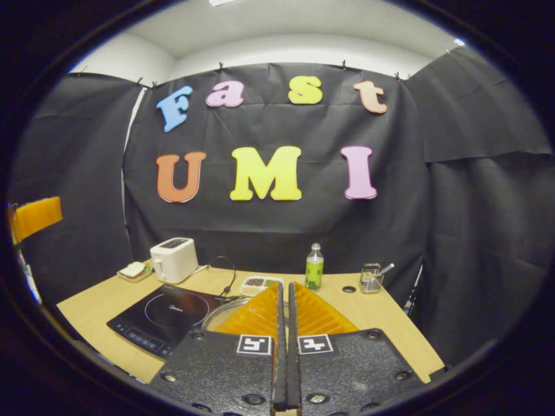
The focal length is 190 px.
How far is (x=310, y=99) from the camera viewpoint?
0.898 m

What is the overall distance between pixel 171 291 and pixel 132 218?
65.3cm

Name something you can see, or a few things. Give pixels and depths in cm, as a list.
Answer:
- table (374, 318): 42.0 cm

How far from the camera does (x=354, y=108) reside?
2.821ft

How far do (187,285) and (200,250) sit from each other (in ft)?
1.121

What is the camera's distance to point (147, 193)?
0.861m

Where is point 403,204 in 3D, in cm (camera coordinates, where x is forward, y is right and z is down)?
(84.7, 68.2, -2.5)

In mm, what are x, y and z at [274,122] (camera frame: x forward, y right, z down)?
(929, -20, -538)

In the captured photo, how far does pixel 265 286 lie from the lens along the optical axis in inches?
26.11

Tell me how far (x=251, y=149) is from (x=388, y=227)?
34.55 inches

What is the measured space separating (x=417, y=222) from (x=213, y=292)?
1.087 meters

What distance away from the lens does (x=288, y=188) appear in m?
0.939

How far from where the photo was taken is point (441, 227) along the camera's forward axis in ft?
2.192

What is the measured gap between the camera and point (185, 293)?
0.509 metres

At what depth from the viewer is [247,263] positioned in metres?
0.955

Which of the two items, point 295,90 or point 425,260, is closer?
point 425,260
